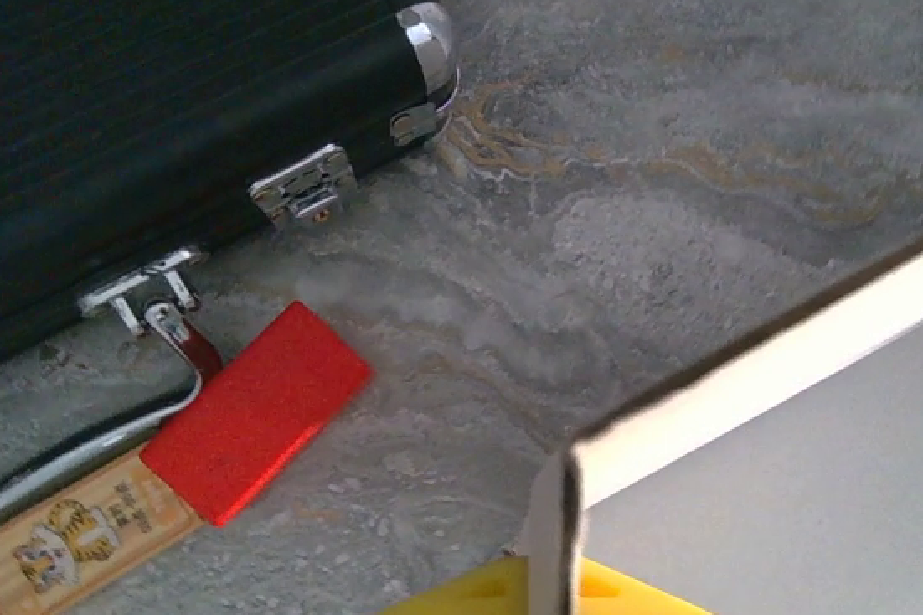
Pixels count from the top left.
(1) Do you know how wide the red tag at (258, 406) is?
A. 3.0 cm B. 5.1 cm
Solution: A
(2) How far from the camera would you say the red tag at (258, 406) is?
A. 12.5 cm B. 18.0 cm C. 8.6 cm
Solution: B
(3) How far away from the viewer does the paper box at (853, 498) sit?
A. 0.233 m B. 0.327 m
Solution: A
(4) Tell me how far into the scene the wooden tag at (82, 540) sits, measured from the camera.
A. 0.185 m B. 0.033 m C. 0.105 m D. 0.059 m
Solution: A
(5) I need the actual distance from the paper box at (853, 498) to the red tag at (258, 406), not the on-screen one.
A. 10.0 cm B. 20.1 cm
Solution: B
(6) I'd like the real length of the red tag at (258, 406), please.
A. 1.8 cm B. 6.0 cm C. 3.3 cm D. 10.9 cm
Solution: B
